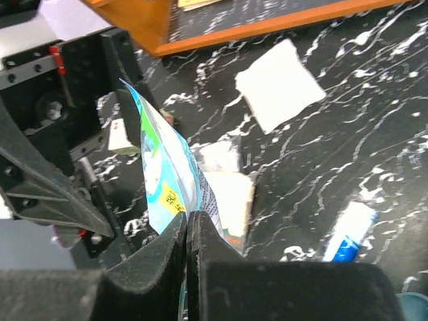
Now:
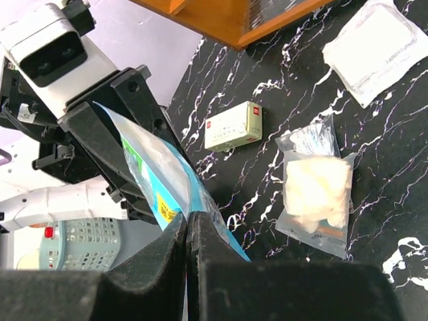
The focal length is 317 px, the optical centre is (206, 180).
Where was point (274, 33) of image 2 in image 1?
[191, 51]
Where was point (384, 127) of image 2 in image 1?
[280, 153]
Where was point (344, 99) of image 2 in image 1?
[251, 124]
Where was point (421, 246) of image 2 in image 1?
[302, 254]
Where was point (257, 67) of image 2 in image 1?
[171, 79]
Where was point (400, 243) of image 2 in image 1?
[286, 251]
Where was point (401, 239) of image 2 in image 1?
[287, 248]
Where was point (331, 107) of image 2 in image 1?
[238, 129]
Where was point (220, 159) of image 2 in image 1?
[123, 162]
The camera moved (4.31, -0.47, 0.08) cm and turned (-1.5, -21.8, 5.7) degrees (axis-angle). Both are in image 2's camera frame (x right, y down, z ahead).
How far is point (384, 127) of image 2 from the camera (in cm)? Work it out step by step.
Match in image 1: (280, 153)
Lens distortion: small
Without the rotation = (280, 153) rotated by (1.5, 21.8, -5.7) degrees = (423, 123)
Disparity in x = 423 - 384 = 39 px
Pixels from centre = 423 - 206 = 217 px
Depth = (focal length * move right - pixels from centre * move ahead) / disparity = (317 * 4.31 - 217 * 0.08) / 39 = (1366.27 - 17.36) / 39 = 1348.91 / 39 = 34.6 cm
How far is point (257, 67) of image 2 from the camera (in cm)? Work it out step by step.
Match in image 1: (171, 79)
Lens distortion: small
Without the rotation = (171, 79) rotated by (1.5, 21.8, -5.7) degrees = (283, 65)
Disparity in x = 283 - 257 = 26 px
Pixels from centre = 283 - 206 = 77 px
Depth = (focal length * move right - pixels from centre * move ahead) / disparity = (317 * 4.31 - 77 * 0.08) / 26 = (1366.27 - 6.16) / 26 = 1360.11 / 26 = 52.3 cm
